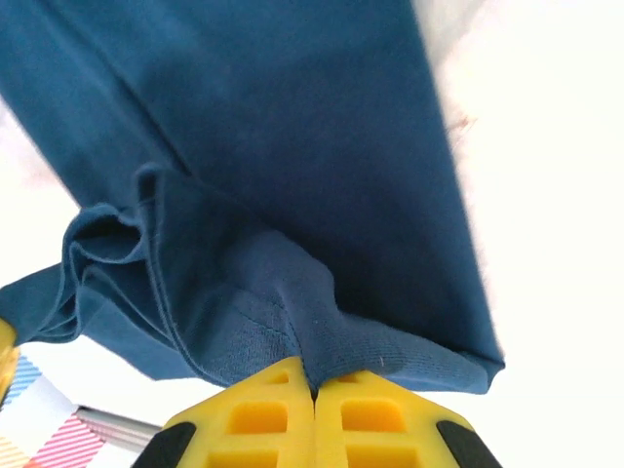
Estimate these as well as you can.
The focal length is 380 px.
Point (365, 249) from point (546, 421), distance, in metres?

Around 0.130 metres

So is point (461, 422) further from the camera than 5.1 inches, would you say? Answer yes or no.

No

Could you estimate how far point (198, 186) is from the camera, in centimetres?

Around 16.4 centimetres

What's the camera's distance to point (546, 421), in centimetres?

Around 18.8 centimetres

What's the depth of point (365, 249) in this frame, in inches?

Around 6.4 inches

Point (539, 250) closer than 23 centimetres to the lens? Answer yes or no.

Yes

